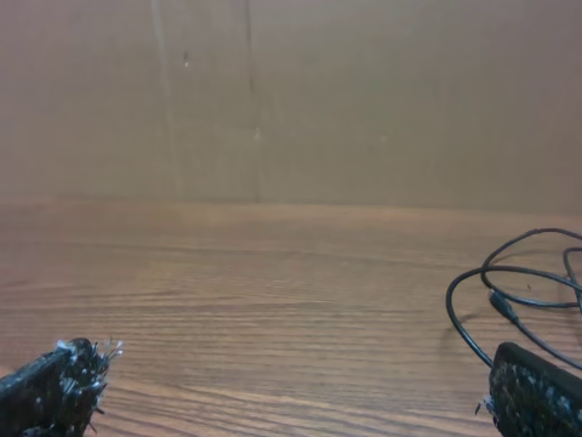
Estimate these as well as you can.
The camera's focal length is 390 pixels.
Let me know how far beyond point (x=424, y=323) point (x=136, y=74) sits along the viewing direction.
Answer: 9.4in
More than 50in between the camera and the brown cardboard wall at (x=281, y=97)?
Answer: Nope
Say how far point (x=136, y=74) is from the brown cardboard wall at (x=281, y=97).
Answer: 9.1in
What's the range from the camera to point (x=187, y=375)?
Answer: 13.0in
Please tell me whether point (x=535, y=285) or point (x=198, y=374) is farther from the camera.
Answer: Point (x=535, y=285)
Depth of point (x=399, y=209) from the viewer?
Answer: 24.0in
